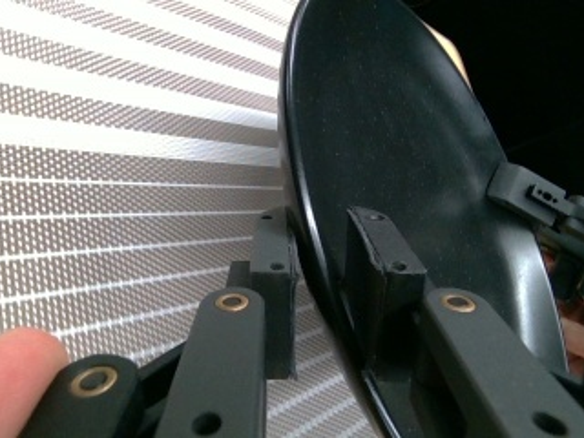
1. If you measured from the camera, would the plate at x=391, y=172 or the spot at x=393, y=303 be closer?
spot at x=393, y=303
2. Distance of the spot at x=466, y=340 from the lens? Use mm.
61
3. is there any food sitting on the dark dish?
no, there's no food to be seen on it.
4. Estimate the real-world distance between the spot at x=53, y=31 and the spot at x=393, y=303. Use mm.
160
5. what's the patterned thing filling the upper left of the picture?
a striped woven mat
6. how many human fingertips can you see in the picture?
just one
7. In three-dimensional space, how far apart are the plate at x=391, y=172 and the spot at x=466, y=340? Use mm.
138
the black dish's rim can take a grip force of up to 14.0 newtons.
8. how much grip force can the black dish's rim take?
it can take up to 14.0 newtons.
